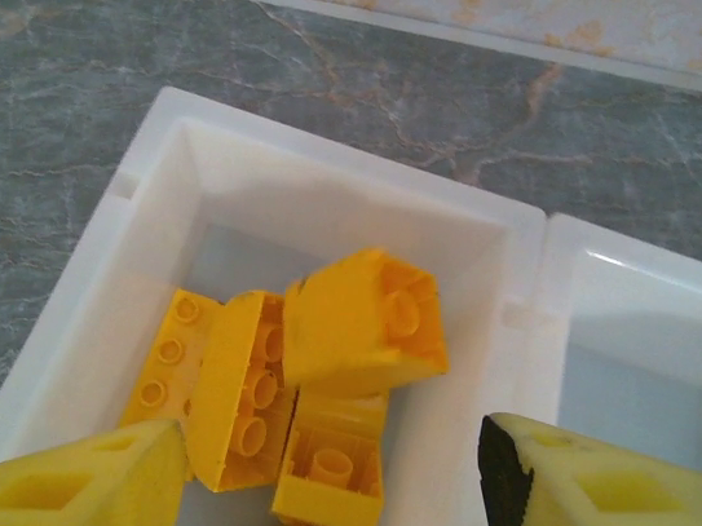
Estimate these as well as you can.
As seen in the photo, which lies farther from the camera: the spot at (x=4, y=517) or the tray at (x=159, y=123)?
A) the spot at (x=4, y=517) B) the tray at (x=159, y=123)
B
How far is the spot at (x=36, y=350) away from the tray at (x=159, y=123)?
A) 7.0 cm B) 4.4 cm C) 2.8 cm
A
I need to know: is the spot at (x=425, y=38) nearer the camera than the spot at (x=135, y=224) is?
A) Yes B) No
B
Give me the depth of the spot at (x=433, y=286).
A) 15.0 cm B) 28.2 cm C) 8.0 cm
A
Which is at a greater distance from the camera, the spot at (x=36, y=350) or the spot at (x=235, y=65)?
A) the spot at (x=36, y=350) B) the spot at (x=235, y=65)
B
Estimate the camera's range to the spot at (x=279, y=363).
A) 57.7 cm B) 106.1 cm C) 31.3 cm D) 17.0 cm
D
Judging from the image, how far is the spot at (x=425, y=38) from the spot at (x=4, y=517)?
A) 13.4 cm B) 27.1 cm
B
